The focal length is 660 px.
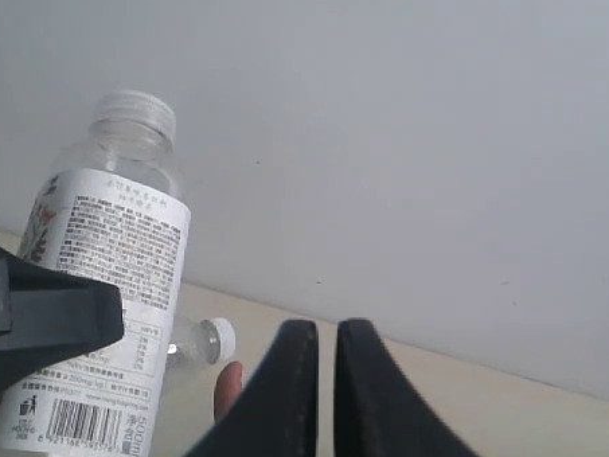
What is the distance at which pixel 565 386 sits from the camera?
72.4 centimetres

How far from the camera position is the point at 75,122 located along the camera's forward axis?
76.7 centimetres

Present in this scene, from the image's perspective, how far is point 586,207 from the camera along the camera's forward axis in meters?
0.652

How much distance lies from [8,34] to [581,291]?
0.683 metres

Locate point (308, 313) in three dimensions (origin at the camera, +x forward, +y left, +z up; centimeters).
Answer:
(77.4, -0.5, -9.8)

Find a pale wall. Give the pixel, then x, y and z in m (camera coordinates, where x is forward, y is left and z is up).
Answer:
(434, 89), at (0.650, -0.130, 0.139)

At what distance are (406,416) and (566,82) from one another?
60.4 centimetres

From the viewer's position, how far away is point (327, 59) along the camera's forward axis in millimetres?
668

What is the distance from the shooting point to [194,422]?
52.8 cm

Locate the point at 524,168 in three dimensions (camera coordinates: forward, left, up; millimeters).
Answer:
(654, -220, 60)

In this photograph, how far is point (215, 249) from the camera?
0.778m

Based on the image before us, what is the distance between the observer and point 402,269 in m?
0.726

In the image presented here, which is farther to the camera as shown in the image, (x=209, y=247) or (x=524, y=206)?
(x=209, y=247)

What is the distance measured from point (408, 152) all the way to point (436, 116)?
4.8 centimetres

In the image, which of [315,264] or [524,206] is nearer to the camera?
[524,206]

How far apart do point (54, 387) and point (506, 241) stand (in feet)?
1.717

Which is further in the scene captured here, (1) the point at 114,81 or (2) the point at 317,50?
(1) the point at 114,81

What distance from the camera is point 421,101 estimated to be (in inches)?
25.89
